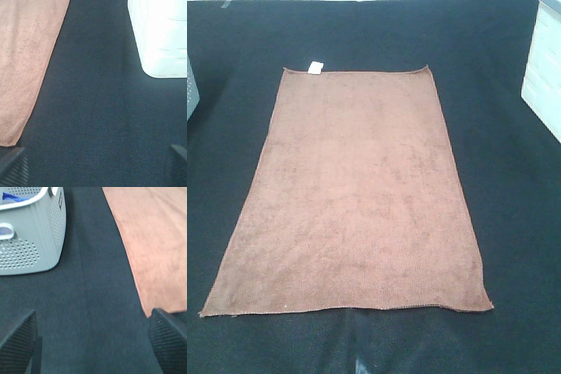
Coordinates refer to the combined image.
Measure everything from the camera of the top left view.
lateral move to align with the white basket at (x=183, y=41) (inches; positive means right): 6.1
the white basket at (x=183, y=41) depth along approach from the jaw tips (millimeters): 296
